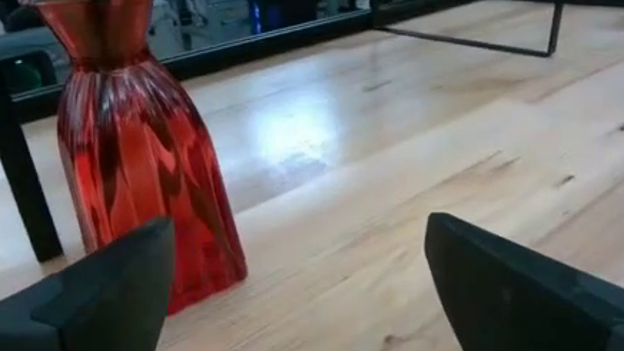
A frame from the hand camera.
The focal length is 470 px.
Query: Relative to the gripper, is the red vase on the left? Answer yes or no.
Result: Yes.
Query: How far ahead, along the approach direction, is the red vase from the gripper fingers?
Result: 0.039 metres.
Query: vertical gripper-frame offset to the red vase?
Result: Up: 0.004 metres.
